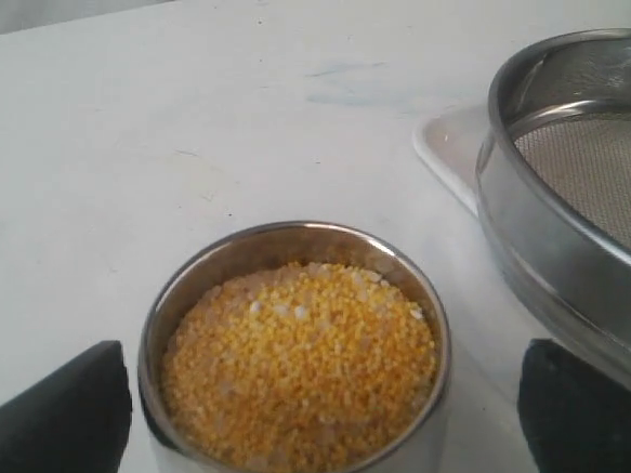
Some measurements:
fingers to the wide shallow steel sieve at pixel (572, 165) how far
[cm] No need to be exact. approx. 21 centimeters
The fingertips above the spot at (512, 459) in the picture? yes
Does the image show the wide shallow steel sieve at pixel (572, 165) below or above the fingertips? above
